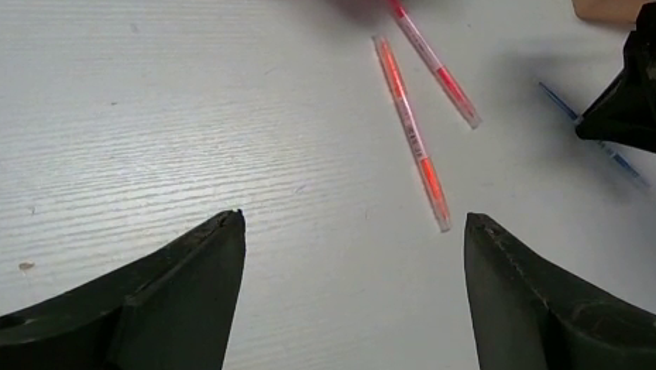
Q1. Say the orange highlighter seen at (384, 50) slides left. Does it end up farther from the gripper?
A: Yes B: No
A1. B

Q2. Tell me whether the orange highlighter seen at (384, 50) needs to go down or up in the image to reach the blue pen seen at (605, 148).
A: down B: up
A2. A

Q3. Horizontal direction for moving the blue pen seen at (605, 148) to the orange highlighter seen at (384, 50)? (left/right)
A: left B: right
A3. A

